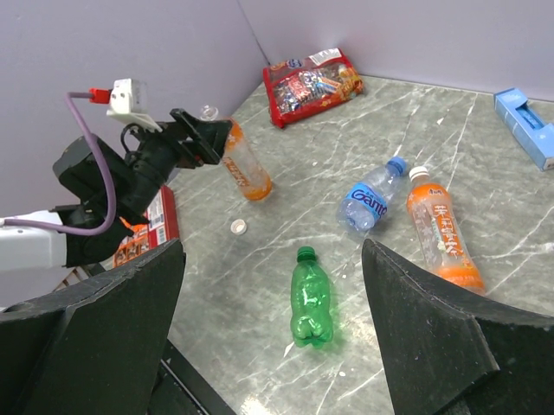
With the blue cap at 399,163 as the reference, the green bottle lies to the left in the picture.
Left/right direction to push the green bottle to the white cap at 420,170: right.
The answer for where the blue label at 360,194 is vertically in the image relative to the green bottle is up.
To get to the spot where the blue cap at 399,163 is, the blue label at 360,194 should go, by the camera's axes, 80 mm right, 54 mm up and 55 mm forward.
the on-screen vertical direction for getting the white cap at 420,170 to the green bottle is down
